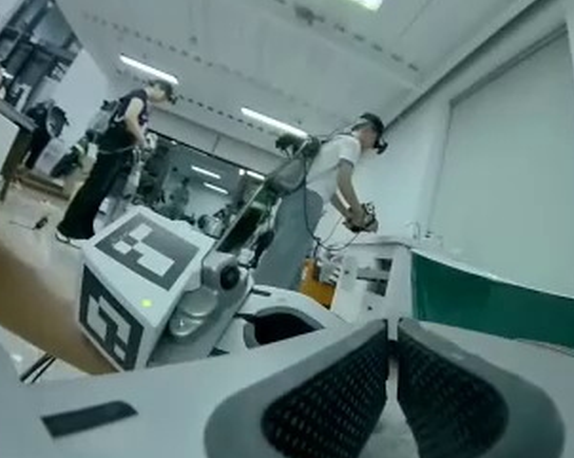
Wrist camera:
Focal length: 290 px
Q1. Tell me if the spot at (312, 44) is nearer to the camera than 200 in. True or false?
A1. True.

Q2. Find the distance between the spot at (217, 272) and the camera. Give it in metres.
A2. It's 0.207 m away.

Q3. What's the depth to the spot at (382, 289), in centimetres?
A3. Looks like 166.7 cm.

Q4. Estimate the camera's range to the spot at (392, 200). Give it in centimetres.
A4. 294.5 cm.

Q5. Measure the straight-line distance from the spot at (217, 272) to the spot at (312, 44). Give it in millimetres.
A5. 3538 mm or so.

